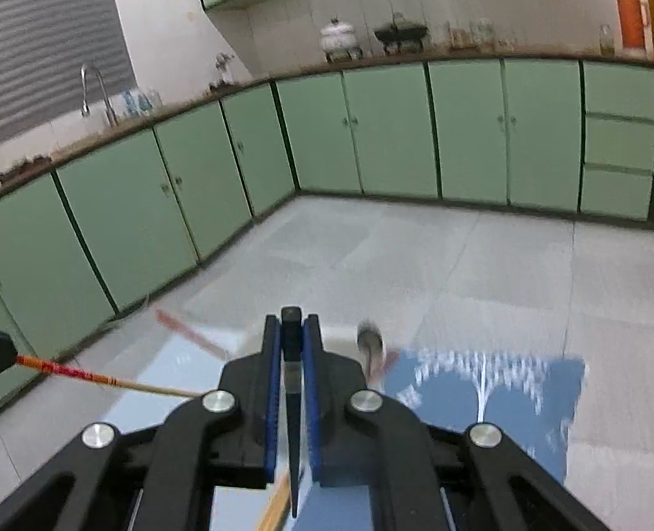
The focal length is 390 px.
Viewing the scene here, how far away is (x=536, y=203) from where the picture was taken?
166.1 centimetres

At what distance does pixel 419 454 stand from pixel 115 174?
165.8 centimetres

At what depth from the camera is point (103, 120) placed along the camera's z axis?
5.844 feet

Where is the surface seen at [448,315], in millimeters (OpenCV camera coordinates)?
(426, 179, 1296)

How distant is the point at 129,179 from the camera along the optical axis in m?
1.46

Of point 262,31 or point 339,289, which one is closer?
point 339,289

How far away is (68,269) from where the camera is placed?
1320mm

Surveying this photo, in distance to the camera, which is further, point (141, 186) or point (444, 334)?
point (141, 186)

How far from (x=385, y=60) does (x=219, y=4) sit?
4.312 ft

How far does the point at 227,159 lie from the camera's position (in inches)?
75.13

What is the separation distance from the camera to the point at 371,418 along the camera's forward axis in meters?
0.08

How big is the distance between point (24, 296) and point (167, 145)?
922 mm

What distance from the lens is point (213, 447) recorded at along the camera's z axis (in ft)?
0.23

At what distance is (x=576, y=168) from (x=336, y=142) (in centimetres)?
130.2

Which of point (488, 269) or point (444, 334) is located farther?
point (488, 269)

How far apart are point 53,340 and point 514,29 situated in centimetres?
274.3

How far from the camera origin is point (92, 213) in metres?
1.36

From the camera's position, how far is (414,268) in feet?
5.15

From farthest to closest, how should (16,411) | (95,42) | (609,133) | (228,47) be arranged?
(228,47), (95,42), (609,133), (16,411)

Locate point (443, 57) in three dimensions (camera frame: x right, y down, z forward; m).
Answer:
(0.551, -0.930, 1.519)

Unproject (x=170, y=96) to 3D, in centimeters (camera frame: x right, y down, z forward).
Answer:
(-97.2, -105.3, 210.2)

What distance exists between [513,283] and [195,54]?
7.586ft

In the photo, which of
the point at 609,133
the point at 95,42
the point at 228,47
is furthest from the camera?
the point at 228,47
